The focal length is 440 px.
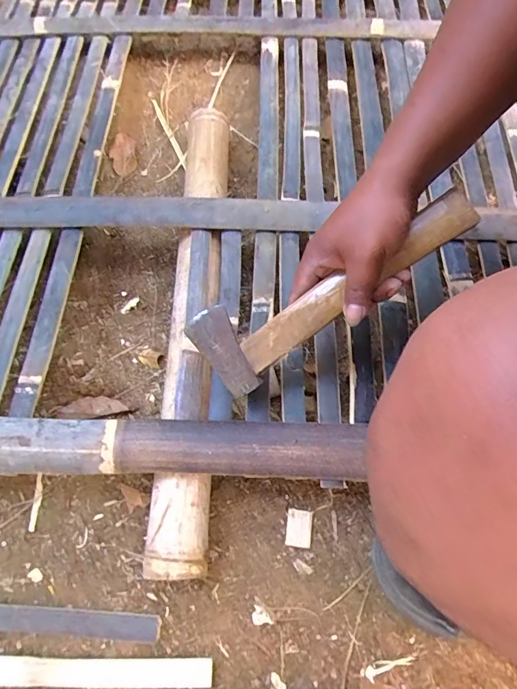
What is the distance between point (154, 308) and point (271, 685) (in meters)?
0.428

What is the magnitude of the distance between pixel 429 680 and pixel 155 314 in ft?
1.589

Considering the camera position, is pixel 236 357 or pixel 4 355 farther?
pixel 4 355

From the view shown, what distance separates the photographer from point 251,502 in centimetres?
47.2

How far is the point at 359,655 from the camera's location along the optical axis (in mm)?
409

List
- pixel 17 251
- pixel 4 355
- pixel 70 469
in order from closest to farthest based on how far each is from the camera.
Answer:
pixel 70 469 → pixel 4 355 → pixel 17 251

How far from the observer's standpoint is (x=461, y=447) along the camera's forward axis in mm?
130

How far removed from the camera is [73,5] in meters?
0.759

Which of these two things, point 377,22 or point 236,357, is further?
point 377,22

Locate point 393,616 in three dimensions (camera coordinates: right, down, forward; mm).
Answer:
(131, 264, 423)

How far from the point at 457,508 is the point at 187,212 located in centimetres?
47.9

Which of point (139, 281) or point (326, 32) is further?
point (326, 32)

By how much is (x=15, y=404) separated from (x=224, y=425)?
21.6cm

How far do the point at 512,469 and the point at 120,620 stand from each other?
17.10 inches

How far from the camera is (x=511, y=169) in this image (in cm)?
57.7

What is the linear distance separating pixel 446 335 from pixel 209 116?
1.944 feet

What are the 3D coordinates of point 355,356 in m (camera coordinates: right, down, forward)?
(0.104, 0.013, 0.466)

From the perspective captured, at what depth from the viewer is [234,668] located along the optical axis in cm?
41.0

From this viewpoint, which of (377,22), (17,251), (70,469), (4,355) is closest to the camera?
(70,469)

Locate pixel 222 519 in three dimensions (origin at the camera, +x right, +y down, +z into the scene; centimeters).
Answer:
(-3.8, 18.7, 46.6)

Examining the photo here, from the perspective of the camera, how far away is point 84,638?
41.5 cm

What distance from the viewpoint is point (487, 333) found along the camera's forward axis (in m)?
0.133

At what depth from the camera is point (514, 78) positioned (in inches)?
12.52
